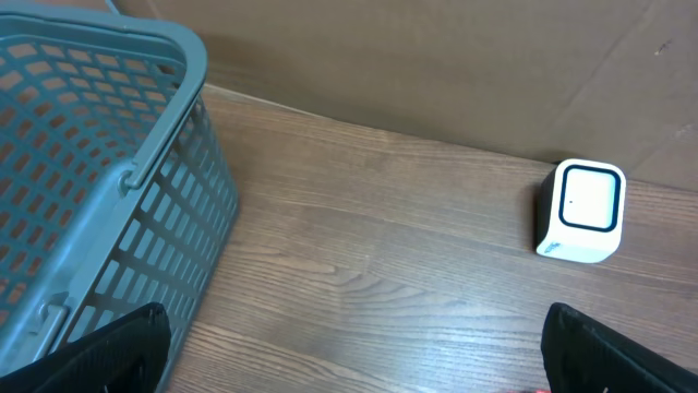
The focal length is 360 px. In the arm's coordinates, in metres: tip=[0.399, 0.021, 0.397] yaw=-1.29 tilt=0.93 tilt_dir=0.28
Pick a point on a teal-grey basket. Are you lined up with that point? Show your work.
Teal-grey basket: pixel (120, 191)
Spot straight below the gripper: (350, 368)
Error right in the picture ≈ -0.182 m
Error up in the picture ≈ 0.117 m
Picture right, in the arm's axes = (cos(yaw), sin(yaw)) = (cos(-1.29), sin(-1.29)) = (0.277, -0.961)
Picture up, in the arm's axes = (-sin(yaw), cos(yaw)) = (0.961, 0.277)
Move = error right · picture right + error up · picture up = -0.182 · (0.277, -0.961) + 0.117 · (0.961, 0.277) = (0.062, 0.207) m
Goal = tip + move = (0.399, 0.021) + (0.062, 0.207) = (0.461, 0.228) m
Length of the move = √(0.062² + 0.207²) = 0.216 m
Lined up (within 0.02 m)? 0.216 ≥ 0.02, so no
